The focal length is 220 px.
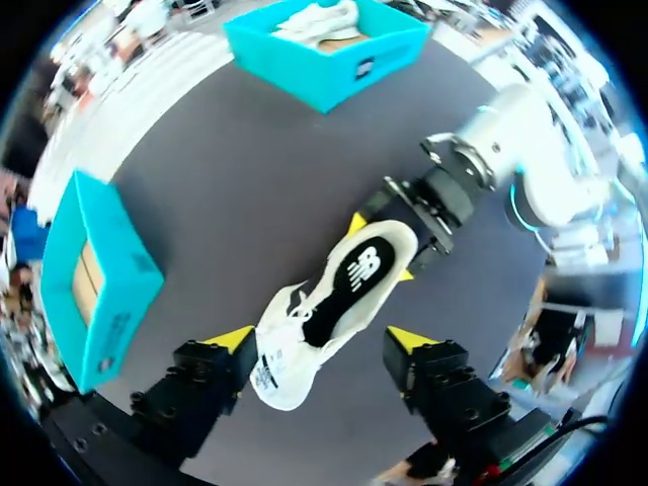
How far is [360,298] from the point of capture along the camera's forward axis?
0.279 metres

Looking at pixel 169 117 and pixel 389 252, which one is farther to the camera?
pixel 169 117

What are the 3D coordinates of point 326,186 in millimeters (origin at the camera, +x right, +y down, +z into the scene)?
(7, -97, 332)

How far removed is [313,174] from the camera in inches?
13.09

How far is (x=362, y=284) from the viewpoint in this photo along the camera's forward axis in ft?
0.925

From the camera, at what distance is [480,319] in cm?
32.4

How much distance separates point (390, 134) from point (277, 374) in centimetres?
43.2

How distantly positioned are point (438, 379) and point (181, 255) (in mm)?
379

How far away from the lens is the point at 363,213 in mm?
276

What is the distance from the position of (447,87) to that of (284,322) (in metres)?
0.657

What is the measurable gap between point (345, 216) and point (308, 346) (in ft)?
0.651

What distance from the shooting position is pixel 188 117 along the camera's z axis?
33.2cm

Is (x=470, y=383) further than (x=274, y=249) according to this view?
No

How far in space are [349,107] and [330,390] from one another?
513mm

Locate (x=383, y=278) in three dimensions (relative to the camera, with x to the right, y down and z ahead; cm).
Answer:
(8.2, 4.1, 27.7)

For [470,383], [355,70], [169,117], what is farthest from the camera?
[169,117]

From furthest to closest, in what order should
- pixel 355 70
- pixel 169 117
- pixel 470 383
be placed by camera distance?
pixel 169 117 > pixel 355 70 > pixel 470 383

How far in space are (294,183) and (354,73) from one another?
23.4 centimetres

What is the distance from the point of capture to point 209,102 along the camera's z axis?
1.106ft

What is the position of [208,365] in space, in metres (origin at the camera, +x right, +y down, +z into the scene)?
(-0.044, 0.045, 0.065)

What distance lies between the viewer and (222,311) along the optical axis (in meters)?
0.306

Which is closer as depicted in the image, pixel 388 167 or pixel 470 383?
pixel 470 383

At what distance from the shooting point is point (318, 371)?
1.000ft
